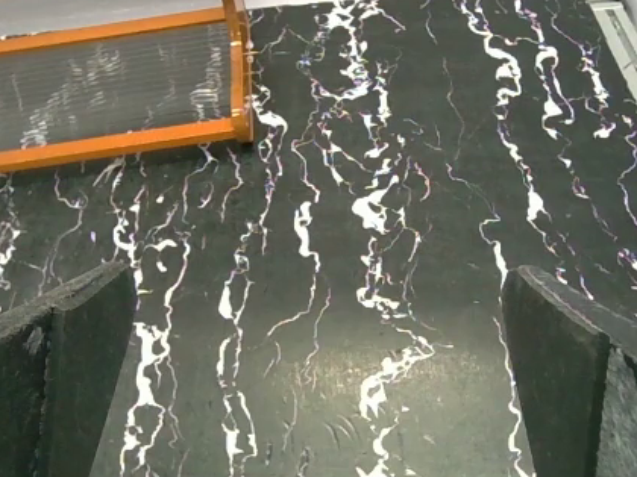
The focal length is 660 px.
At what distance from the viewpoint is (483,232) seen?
0.484 m

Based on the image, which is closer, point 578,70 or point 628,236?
point 628,236

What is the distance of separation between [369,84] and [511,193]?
17.6 centimetres

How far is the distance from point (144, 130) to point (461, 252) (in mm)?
305

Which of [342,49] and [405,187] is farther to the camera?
[342,49]

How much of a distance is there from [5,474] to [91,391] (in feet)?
0.104

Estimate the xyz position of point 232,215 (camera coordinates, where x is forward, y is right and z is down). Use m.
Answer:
(0.523, -0.067, -0.019)

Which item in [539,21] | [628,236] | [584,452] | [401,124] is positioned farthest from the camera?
[539,21]

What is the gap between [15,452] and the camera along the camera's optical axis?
0.322ft

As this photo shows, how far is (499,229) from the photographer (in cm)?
48.3

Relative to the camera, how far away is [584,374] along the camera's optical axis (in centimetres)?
9.9

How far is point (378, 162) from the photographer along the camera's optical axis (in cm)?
53.8

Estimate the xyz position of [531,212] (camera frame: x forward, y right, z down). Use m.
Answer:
(0.488, 0.161, -0.020)

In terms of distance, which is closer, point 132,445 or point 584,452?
point 584,452

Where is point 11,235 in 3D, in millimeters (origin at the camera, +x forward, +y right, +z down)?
(539, -246, -3)

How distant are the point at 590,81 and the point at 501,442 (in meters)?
0.339

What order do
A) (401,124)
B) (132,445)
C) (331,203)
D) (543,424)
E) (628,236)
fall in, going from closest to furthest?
(543,424), (132,445), (628,236), (331,203), (401,124)

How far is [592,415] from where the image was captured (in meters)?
0.097

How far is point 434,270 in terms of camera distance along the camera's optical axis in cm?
47.0

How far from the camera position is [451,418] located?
0.406 meters

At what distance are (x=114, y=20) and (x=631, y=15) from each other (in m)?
0.547

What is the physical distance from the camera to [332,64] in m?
0.619

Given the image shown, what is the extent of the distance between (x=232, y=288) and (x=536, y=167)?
0.254 meters
